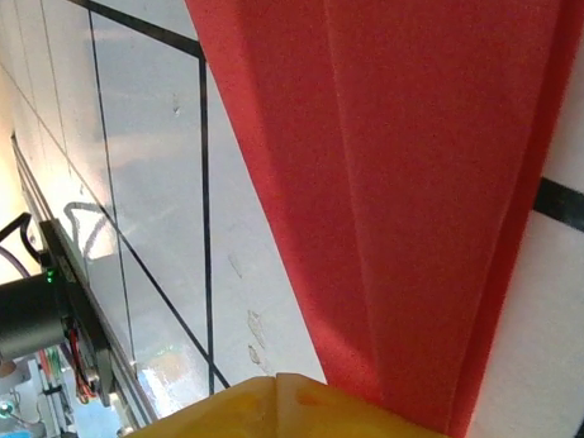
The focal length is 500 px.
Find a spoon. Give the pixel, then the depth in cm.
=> I don't see the spoon anywhere in the frame.
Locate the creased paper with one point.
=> [416, 138]
